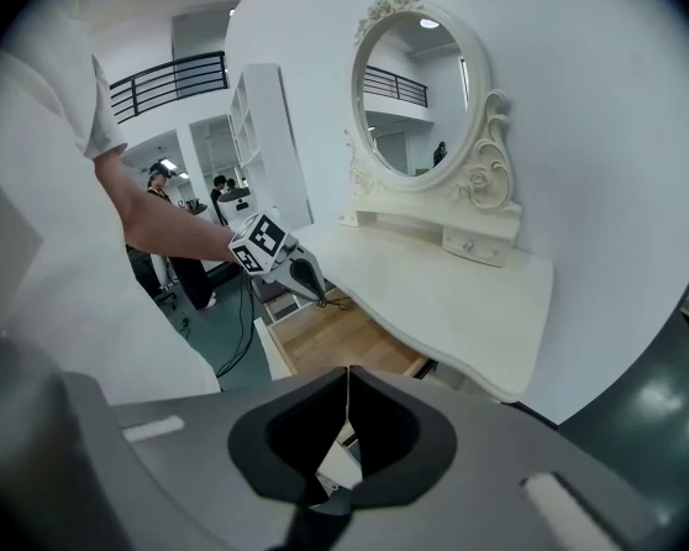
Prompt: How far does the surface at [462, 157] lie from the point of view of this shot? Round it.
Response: 44 cm

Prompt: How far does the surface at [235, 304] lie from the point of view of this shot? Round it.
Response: 196 cm

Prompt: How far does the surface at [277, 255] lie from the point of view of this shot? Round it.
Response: 29 cm

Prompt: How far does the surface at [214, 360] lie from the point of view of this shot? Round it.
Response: 131 cm

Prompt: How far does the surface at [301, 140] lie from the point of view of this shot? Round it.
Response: 120 cm

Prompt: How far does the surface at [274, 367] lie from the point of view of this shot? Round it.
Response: 34 cm

